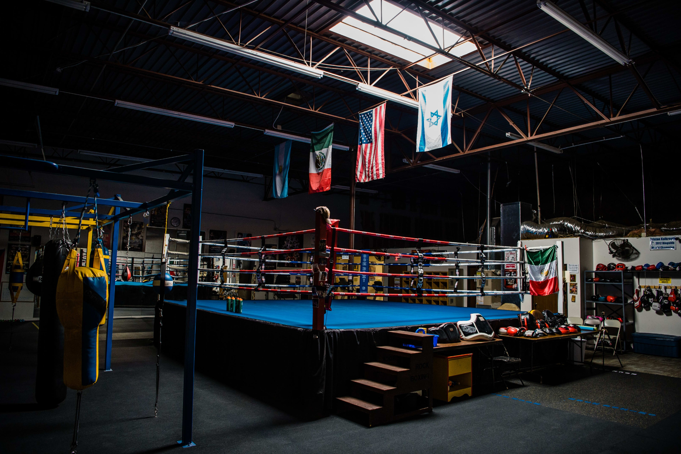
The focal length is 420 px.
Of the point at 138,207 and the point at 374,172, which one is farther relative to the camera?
the point at 374,172

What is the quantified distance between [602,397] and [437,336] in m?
2.04

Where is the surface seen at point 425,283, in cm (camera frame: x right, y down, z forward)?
(282, 190, 1395)

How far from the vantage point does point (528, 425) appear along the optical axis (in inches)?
142

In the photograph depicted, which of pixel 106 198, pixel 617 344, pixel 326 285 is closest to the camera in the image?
pixel 326 285

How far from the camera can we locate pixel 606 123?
7.98 m

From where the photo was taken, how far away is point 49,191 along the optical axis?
12266 millimetres

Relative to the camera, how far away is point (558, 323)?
5945 mm

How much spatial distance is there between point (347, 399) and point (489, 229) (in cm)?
930

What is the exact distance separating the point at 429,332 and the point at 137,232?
11.5m

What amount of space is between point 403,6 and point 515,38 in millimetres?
2232

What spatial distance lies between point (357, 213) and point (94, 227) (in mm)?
13434

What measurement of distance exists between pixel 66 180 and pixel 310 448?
41.2 feet

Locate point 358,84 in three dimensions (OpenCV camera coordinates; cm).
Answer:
(31, -247, 724)

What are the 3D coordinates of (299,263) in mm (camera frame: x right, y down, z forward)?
(-531, 473, 5465)

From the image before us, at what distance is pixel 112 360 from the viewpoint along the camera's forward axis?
5.88 meters

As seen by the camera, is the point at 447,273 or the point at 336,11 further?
the point at 447,273

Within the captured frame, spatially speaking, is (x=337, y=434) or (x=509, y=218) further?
(x=509, y=218)

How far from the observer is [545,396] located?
461 centimetres

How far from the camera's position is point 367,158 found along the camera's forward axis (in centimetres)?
821

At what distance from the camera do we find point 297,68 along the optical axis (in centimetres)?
644

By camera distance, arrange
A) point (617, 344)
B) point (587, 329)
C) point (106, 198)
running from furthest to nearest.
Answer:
point (106, 198) > point (617, 344) > point (587, 329)

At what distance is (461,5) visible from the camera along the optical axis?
621 cm
